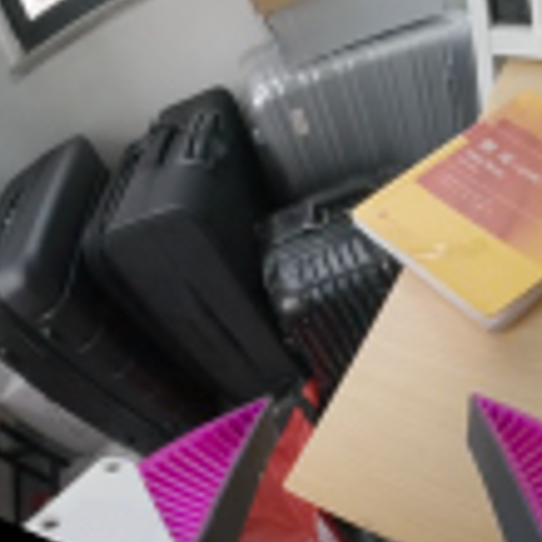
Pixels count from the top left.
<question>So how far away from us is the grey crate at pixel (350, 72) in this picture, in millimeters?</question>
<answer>674 millimeters.</answer>
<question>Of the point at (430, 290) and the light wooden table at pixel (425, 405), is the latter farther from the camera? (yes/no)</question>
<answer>No.</answer>
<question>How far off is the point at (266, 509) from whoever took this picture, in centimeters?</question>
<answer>79.7 centimeters.</answer>
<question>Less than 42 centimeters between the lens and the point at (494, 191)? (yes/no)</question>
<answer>Yes.</answer>
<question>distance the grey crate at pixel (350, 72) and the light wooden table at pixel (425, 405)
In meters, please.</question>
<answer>0.599 meters.</answer>
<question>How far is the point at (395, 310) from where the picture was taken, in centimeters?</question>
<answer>30.5 centimeters.</answer>
